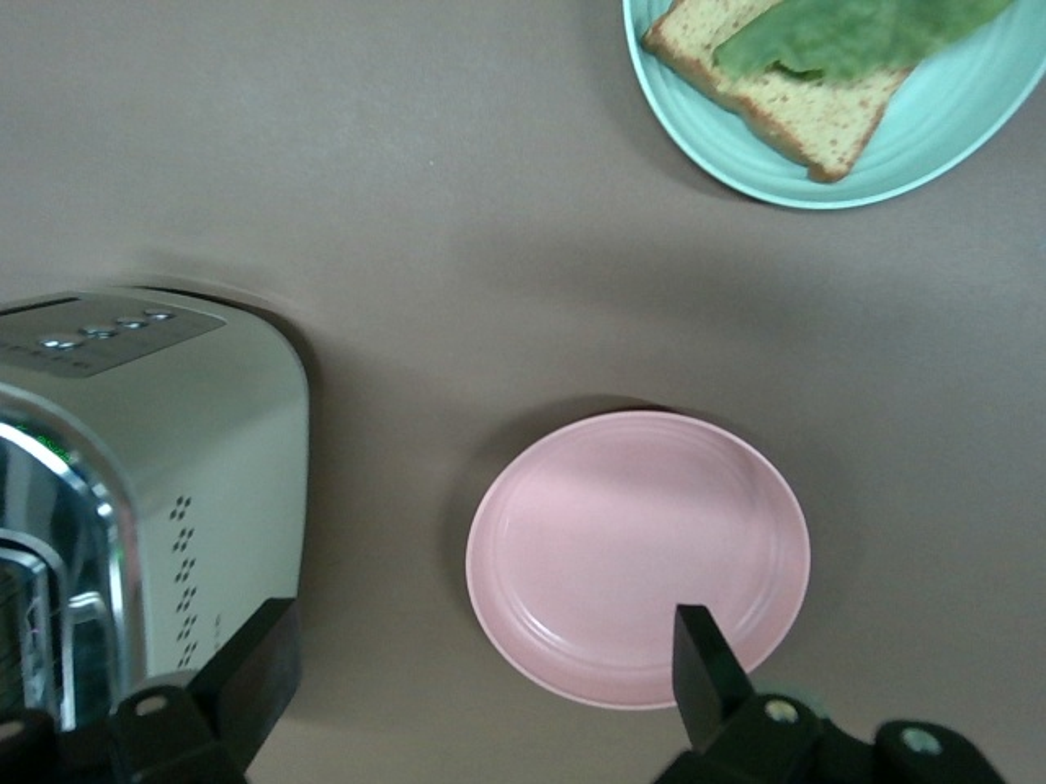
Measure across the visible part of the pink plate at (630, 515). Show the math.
Real size ≈ 19.5 cm
Edge pixels: (483, 626), (788, 490)
Size in the image = sqrt((788 - 483)^2 + (626 - 490)^2) = 334 px
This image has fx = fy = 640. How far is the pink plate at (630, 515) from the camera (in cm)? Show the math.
Distance = focal length * real size / size in the image = 640 * 19.5 / 334 = 37.4 cm
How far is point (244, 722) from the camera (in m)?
0.12
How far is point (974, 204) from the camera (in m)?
0.32
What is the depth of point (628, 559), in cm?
38.9
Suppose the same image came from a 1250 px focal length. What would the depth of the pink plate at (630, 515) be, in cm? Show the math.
Distance = focal length * real size / size in the image = 1250 * 19.5 / 334 = 73.0 cm
